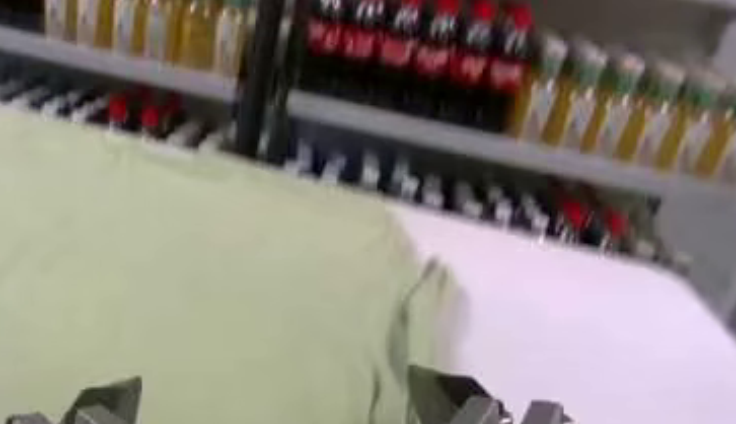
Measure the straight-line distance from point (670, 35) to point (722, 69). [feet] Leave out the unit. 0.6
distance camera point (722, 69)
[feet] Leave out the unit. 5.0
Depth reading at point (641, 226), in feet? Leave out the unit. 5.1
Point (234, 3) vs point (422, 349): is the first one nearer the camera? nope
